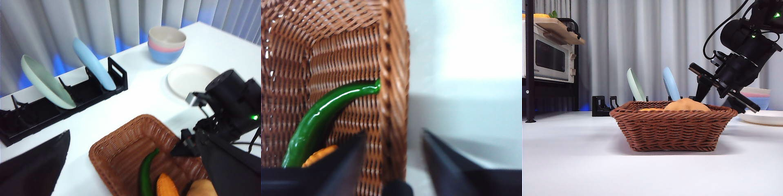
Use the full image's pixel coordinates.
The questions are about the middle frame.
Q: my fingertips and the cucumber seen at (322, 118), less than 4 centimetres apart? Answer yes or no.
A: no
